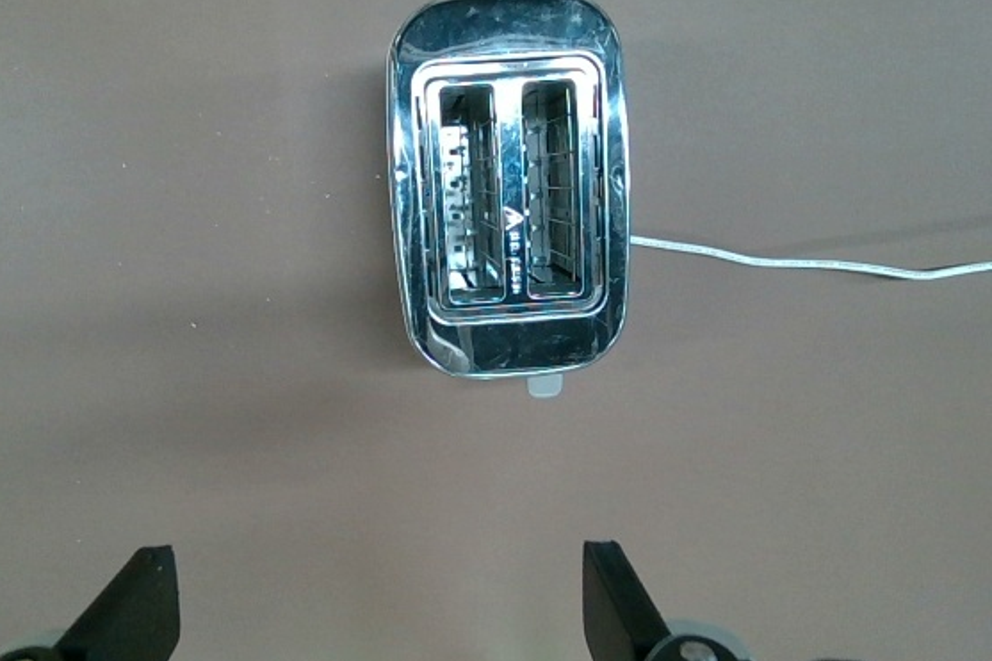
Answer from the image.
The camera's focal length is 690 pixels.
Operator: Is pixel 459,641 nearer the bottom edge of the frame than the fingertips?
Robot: Yes
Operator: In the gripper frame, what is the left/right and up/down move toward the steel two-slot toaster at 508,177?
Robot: Right 6.6 cm and up 10.9 cm
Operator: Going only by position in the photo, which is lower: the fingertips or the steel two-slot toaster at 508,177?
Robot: The fingertips
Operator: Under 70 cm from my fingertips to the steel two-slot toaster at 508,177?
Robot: Yes
